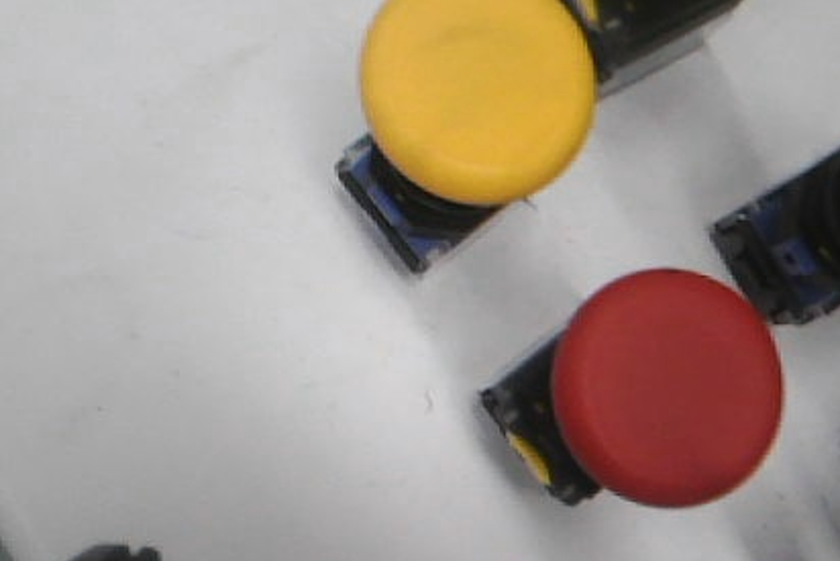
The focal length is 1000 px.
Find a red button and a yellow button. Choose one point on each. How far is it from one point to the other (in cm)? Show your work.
Red button: at (665, 376), depth ~ 16.0 cm
Yellow button: at (476, 64), depth ~ 15.6 cm
Offset across the image ~ 5.7 cm
Depth offset = 16.0 - 15.6 = 0.4 cm
Total distance = sqrt(offset across the image**2 + depth offset**2) = sqrt(5.7**2 + 0.4**2) = 5.7 cm
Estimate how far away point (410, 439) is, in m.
0.226
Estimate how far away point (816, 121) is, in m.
0.249
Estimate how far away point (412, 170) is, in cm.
15.7
